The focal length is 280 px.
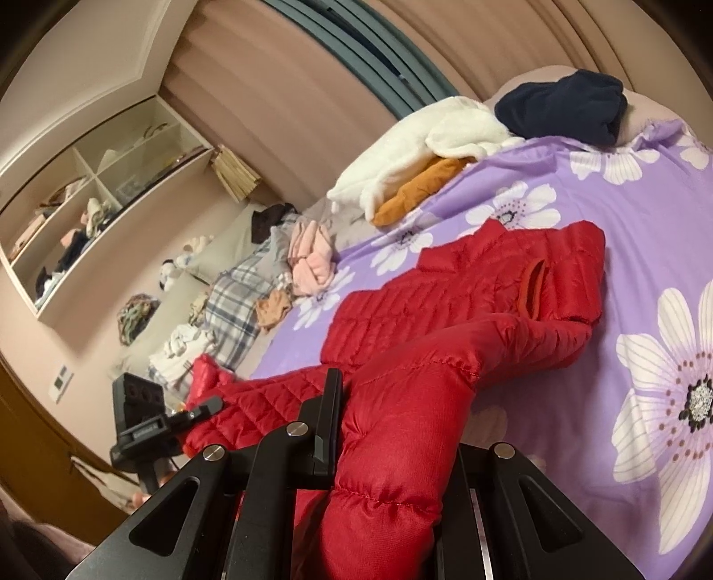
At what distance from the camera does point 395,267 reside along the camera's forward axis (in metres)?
0.665

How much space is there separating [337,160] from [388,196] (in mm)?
990

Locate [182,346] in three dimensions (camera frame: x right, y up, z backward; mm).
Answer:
(-747, -170, -1008)

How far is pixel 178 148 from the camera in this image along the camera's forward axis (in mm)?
1487

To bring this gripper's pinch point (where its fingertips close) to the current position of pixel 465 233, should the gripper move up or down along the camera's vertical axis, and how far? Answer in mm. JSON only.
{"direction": "up", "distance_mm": 193}

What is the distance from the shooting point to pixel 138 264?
1.319 metres

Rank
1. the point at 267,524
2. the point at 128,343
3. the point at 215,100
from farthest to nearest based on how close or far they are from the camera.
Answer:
the point at 215,100
the point at 128,343
the point at 267,524

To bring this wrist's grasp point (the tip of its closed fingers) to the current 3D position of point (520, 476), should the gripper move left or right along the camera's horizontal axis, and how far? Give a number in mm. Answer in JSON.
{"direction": "right", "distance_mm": 44}

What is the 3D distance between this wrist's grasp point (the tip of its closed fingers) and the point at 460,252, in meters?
0.407

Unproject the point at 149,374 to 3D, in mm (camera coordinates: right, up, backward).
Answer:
(-966, -311, -992)

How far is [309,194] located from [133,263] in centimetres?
126.9

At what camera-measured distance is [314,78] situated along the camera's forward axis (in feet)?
3.538

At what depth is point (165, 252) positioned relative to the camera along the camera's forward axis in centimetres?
144.7

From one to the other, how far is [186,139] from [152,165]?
33.5 centimetres

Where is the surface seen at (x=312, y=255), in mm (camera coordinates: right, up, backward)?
(-152, 178, -941)

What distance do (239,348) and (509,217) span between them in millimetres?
1062

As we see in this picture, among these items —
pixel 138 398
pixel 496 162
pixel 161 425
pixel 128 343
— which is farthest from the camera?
pixel 128 343

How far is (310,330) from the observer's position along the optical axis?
0.770m

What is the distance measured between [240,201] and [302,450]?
2093 mm

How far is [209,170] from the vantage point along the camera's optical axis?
5.552 ft

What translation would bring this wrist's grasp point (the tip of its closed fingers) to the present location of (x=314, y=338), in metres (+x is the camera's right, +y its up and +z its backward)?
(-0.109, -0.046, -0.582)

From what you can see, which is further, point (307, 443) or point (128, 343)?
point (128, 343)

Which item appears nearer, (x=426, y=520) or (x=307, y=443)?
(x=426, y=520)

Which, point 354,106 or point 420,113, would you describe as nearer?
point 420,113

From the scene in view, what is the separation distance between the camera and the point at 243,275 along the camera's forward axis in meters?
1.351

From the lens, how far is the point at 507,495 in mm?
51

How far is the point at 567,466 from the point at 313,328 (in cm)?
68.3
